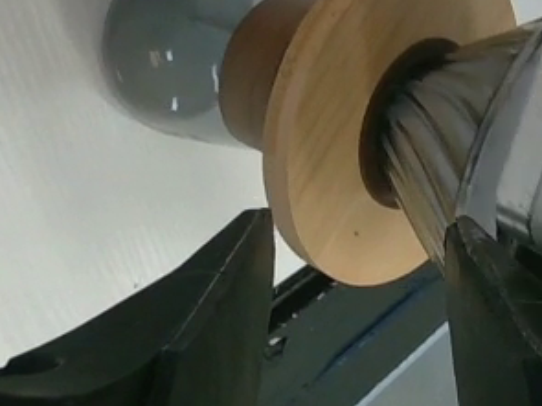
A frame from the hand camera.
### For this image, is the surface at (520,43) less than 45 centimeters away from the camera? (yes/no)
Yes.

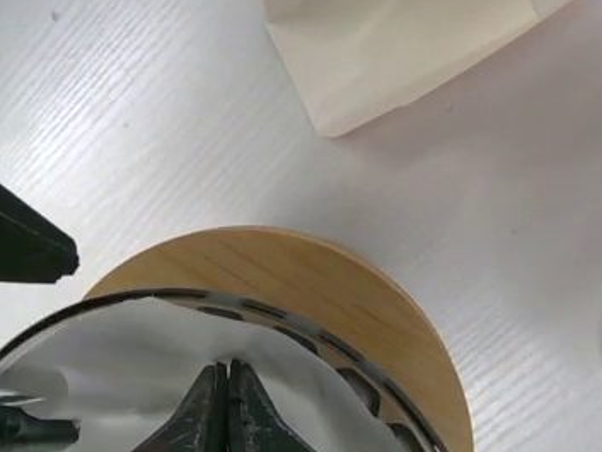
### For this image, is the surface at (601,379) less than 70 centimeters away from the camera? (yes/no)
Yes.

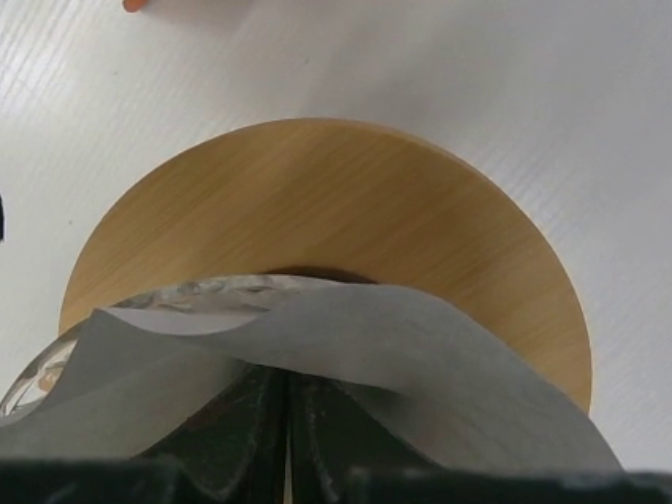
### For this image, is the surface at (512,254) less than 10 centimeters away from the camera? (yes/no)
No.

